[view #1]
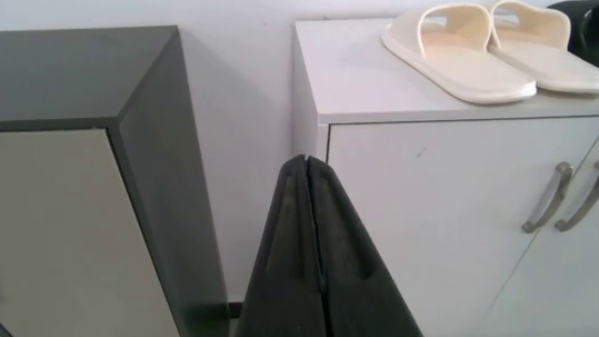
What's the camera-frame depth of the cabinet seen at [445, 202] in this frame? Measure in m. 0.404m
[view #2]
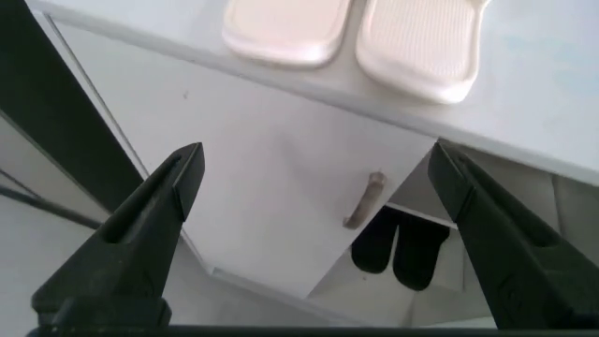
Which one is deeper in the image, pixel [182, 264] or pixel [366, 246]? Pixel [182, 264]
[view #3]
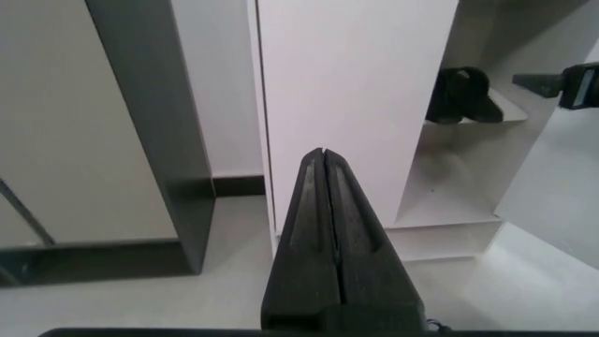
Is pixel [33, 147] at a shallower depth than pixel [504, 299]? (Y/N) Y
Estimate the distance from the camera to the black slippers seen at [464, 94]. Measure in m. 0.566m
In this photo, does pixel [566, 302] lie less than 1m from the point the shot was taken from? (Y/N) Y
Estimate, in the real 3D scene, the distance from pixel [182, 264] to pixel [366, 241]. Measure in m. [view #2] 0.543m
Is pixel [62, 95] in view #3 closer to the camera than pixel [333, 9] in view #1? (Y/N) Y
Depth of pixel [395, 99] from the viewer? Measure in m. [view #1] 0.353m
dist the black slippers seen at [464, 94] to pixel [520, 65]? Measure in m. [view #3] 0.115m
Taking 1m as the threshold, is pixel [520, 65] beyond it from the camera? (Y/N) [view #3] N
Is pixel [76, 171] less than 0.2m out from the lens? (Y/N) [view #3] N
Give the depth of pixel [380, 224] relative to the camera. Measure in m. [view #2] 0.619m
